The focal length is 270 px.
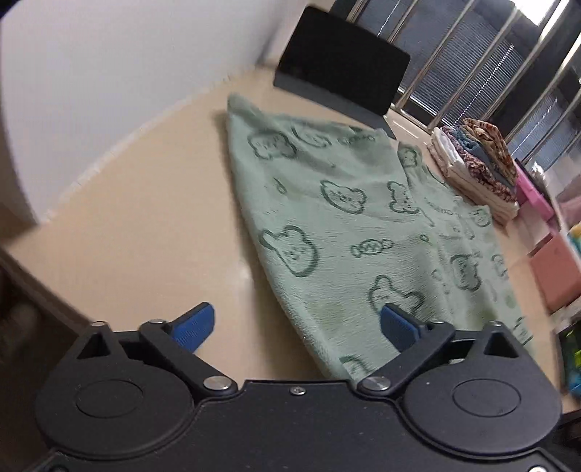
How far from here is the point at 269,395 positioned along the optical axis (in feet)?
0.179

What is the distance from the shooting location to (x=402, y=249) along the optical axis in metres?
0.291

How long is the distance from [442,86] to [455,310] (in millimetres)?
747

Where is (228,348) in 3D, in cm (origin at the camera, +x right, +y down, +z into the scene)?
(-4.4, 7.0, 15.9)

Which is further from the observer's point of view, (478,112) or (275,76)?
(478,112)

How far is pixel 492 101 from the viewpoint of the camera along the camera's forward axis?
644mm

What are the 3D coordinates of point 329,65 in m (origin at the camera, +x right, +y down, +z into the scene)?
(0.075, -0.406, 0.534)

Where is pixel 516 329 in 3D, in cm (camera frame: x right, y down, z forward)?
(35.4, 14.6, 31.1)

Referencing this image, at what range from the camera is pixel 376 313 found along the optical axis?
0.723ft

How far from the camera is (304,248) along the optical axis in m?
0.235

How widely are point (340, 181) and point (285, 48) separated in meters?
0.409

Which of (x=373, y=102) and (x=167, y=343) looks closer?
(x=167, y=343)

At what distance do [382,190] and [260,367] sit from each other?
28.6cm

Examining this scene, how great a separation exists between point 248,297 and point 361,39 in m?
0.631

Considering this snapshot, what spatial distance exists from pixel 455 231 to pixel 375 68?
1.461 ft

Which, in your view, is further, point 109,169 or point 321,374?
point 109,169

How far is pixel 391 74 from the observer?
0.555 m

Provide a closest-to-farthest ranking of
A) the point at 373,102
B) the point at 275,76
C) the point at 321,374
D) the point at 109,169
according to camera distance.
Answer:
1. the point at 321,374
2. the point at 109,169
3. the point at 275,76
4. the point at 373,102

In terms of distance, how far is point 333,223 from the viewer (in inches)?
10.85

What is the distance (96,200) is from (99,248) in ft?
0.161

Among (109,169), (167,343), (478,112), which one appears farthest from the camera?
(478,112)

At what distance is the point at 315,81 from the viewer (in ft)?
1.811

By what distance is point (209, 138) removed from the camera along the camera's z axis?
281 millimetres
